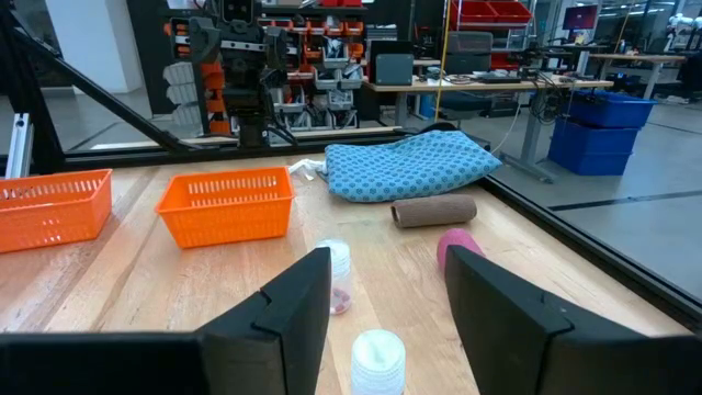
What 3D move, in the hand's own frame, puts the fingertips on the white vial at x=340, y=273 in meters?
0.020 metres to the left, 0.106 metres down, 0.162 metres forward.
